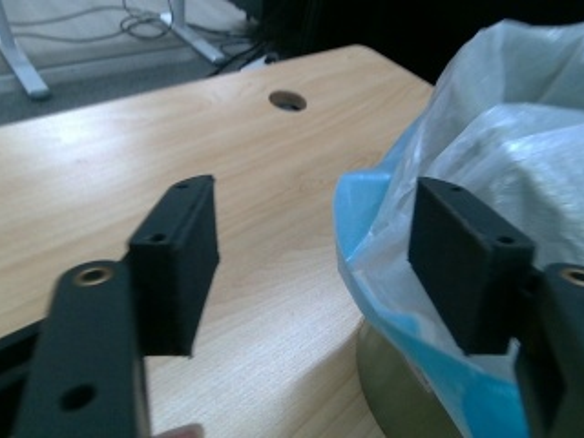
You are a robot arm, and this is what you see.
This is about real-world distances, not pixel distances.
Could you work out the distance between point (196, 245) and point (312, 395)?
around 19.8 cm
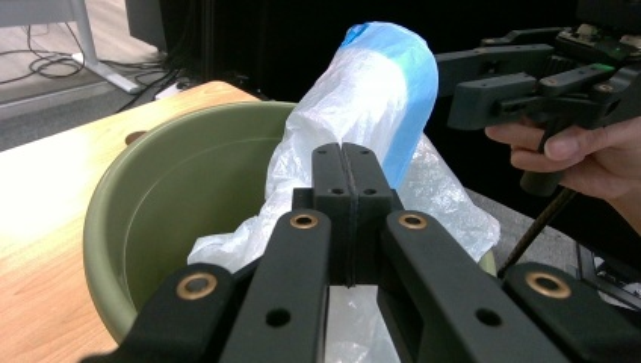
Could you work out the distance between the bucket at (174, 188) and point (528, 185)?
around 26.1 cm
